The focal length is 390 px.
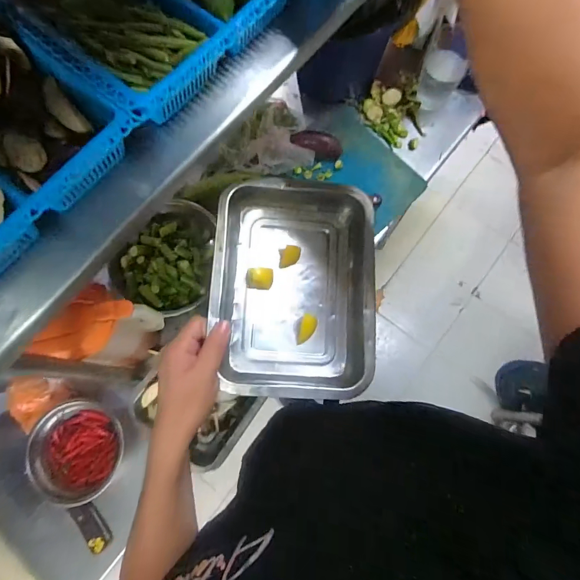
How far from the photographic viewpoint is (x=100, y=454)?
2.095ft

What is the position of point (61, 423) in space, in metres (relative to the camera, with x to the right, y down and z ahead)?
(-0.382, 0.224, 0.645)

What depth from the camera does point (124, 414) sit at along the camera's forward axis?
0.630 metres

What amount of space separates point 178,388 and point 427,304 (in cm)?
126.4

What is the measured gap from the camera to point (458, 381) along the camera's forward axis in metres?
1.382

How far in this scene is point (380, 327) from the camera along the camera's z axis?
61.84 inches

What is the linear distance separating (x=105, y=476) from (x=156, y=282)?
328 millimetres

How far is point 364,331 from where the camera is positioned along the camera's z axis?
0.437 m

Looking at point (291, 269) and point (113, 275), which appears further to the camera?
point (113, 275)

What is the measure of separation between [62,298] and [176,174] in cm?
14.5

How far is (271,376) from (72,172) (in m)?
0.283

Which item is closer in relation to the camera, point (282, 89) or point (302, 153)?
point (302, 153)

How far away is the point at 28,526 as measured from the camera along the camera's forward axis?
2.050 ft

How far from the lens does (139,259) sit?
0.689m

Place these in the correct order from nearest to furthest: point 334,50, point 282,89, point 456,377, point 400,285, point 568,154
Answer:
point 568,154 < point 334,50 < point 282,89 < point 456,377 < point 400,285

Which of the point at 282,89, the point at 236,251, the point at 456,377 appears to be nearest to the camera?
the point at 236,251

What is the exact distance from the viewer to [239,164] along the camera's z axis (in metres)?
0.751

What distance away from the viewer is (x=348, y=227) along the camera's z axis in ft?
1.616

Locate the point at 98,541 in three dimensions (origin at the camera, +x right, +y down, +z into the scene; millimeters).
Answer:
(-298, 392, 600)

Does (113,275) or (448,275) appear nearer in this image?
(113,275)

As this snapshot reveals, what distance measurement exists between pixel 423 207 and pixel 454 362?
1.933 ft

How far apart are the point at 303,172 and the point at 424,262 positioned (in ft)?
2.897

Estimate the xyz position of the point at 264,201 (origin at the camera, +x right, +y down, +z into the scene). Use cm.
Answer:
(-3.3, -11.4, 49.8)
